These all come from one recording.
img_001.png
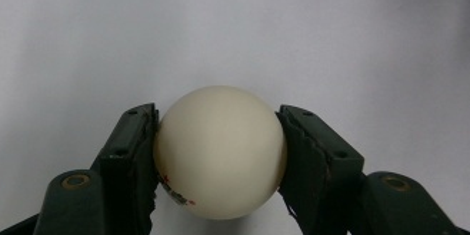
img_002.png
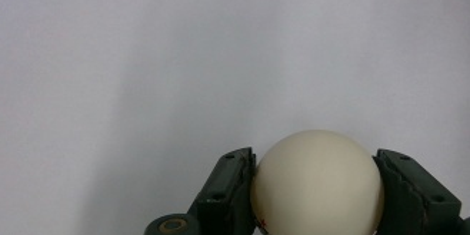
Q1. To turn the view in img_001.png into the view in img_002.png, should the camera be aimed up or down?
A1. up

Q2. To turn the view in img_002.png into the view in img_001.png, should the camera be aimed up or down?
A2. down

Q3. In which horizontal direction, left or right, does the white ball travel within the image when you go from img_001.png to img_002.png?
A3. right

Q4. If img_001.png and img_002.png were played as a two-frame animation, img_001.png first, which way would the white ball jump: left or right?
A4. right

